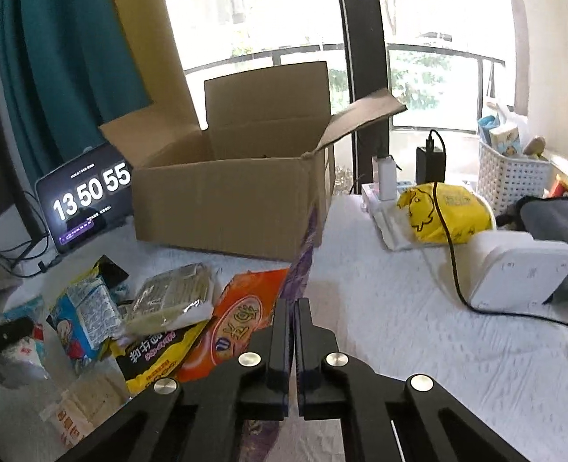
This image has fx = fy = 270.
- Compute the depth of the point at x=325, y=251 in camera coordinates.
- ~35.0 centimeters
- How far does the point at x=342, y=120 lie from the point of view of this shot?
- ~36.0 centimeters
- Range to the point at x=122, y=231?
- ~46.9 centimeters
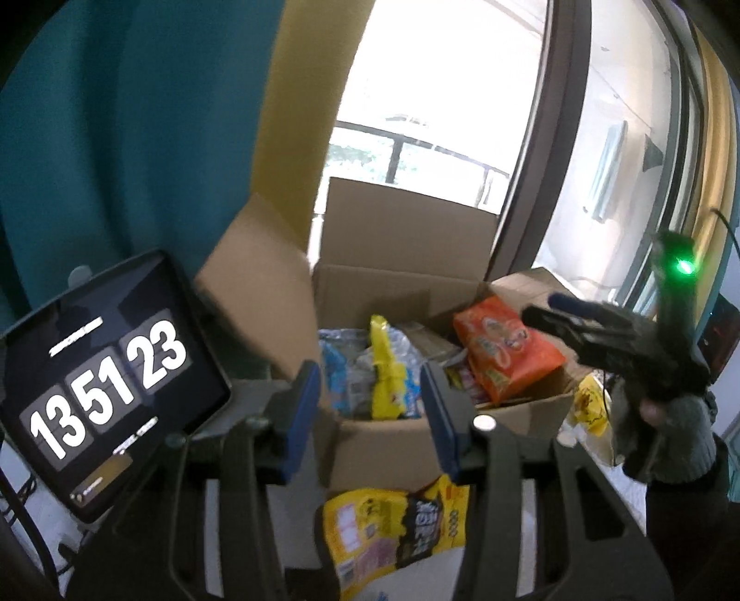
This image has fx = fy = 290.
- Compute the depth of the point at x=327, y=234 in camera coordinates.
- ~34.6 centimeters
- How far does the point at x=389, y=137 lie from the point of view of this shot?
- ~157.4 centimeters
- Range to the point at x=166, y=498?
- ~4.1 centimeters
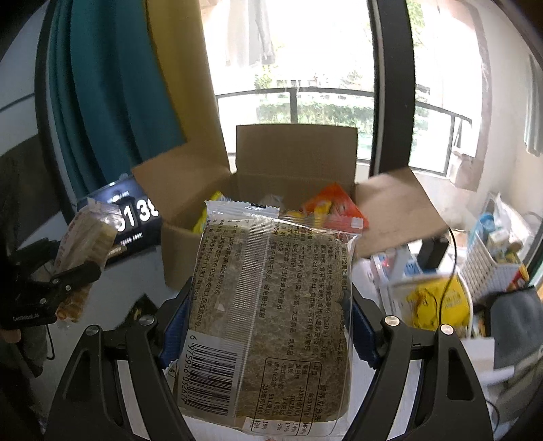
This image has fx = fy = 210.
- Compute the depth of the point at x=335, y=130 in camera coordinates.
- ~36.6 centimeters
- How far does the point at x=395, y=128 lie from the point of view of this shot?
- ~30.3 centimeters
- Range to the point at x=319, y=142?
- ~38.4 centimeters
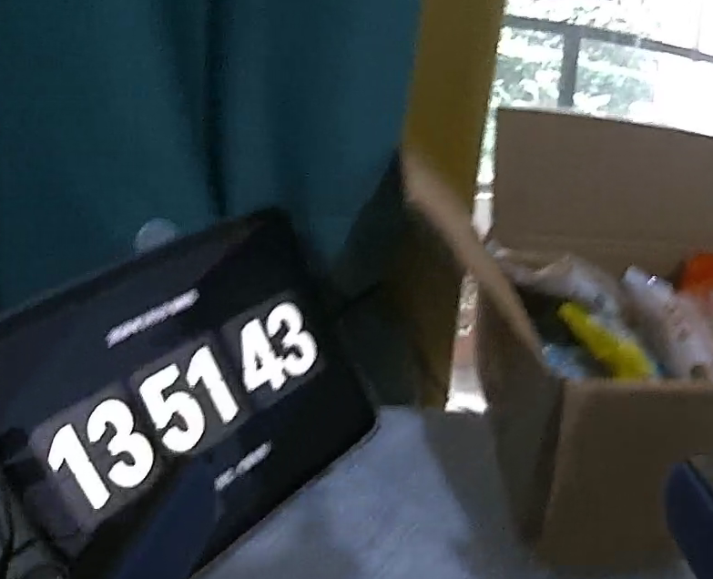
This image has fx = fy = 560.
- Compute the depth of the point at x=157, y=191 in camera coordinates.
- ~32.7 centimeters
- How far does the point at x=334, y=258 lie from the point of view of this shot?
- ~39.6 centimeters
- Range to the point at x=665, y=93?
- ~182.5 centimeters
